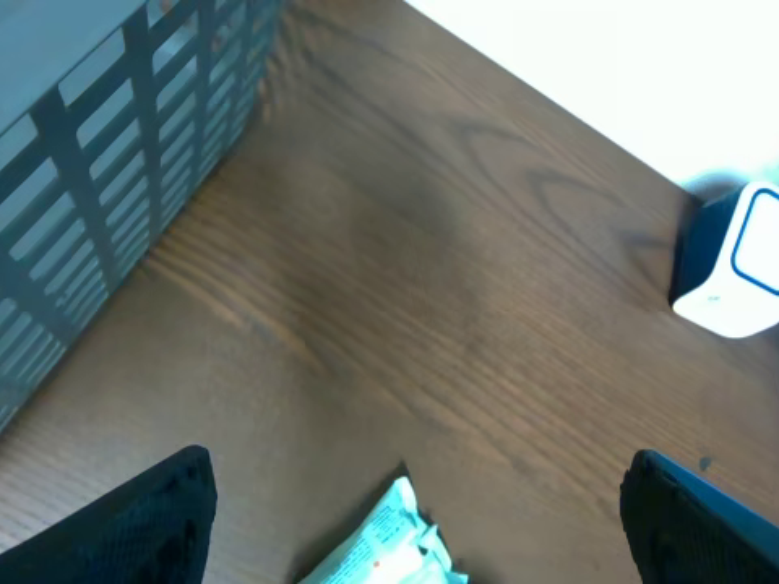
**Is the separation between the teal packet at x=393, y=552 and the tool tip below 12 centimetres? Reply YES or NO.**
NO.

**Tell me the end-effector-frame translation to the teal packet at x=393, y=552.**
Left 1.2 centimetres, down 22.0 centimetres, forward 15.4 centimetres.

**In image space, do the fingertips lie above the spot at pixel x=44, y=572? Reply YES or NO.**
YES.

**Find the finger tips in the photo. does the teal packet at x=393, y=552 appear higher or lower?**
Lower.

